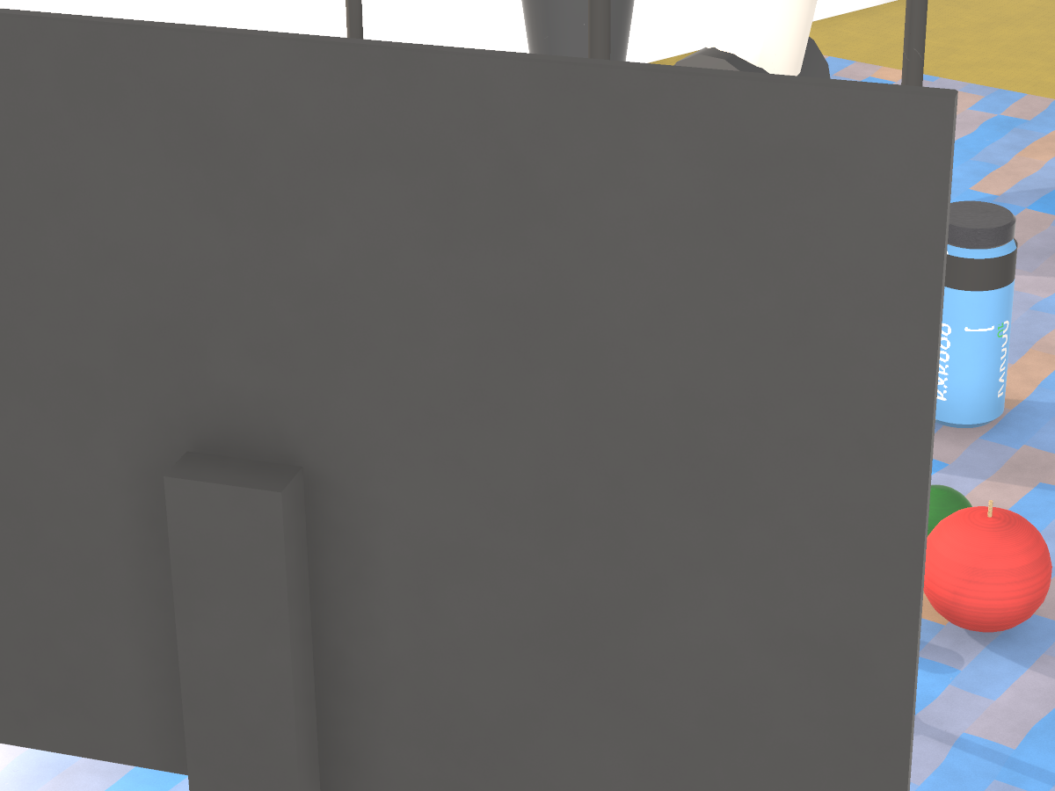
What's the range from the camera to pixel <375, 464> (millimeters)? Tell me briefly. Estimated at 1081 mm.
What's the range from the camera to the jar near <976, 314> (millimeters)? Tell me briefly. Estimated at 1700 mm.
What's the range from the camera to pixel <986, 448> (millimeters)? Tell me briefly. Estimated at 1716 mm.
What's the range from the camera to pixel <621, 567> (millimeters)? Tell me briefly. Estimated at 1067 mm.
